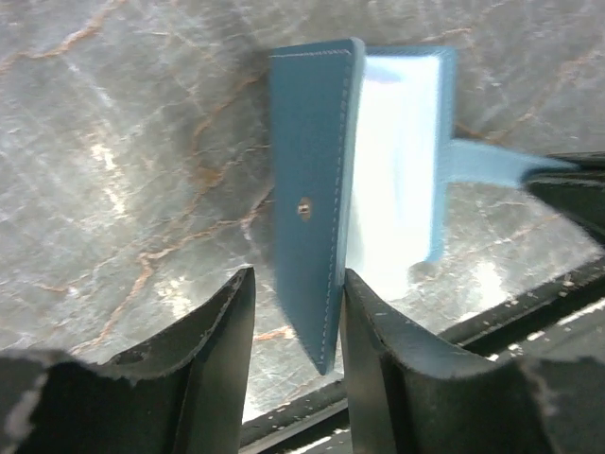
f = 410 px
Comparing the spot at pixel (119,50) and the spot at pixel (150,320), the more distant object is the spot at pixel (150,320).
Relative to the camera, the spot at pixel (104,235) sits at a depth of 17.6 centimeters.
Of the spot at pixel (311,55) and the spot at pixel (415,193), the more remote from the camera is the spot at pixel (415,193).
The spot at pixel (97,112) sits 16.1 centimeters from the camera.
Measured point to point, the spot at pixel (150,320) and the spot at pixel (97,112) are 9.6 centimeters apart.
From the viewpoint of this photo, the spot at pixel (332,293) is 13.4 centimeters away.
